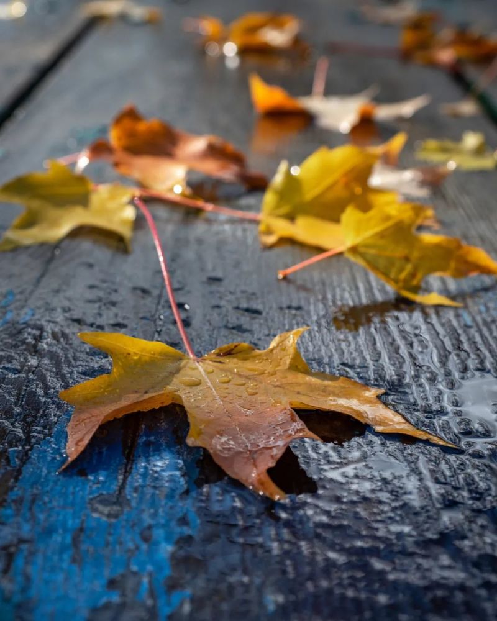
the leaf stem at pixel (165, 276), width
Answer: roughly 0.2 centimeters
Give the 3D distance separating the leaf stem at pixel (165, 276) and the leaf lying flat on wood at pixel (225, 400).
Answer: roughly 7.7 centimeters
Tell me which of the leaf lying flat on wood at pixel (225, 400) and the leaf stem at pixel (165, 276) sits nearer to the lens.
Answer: the leaf lying flat on wood
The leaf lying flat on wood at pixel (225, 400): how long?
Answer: roughly 10.8 centimeters
